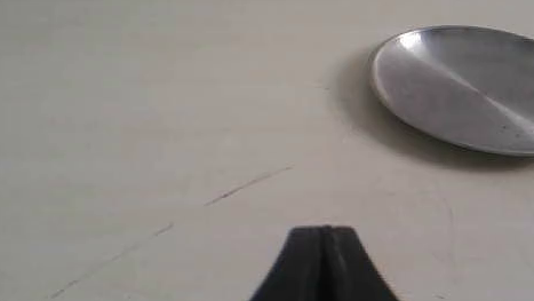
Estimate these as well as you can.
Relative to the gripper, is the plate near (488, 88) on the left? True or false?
false

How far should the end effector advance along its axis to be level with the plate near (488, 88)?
0.372 m

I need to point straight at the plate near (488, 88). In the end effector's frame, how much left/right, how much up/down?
0.146 m right; 0.078 m down

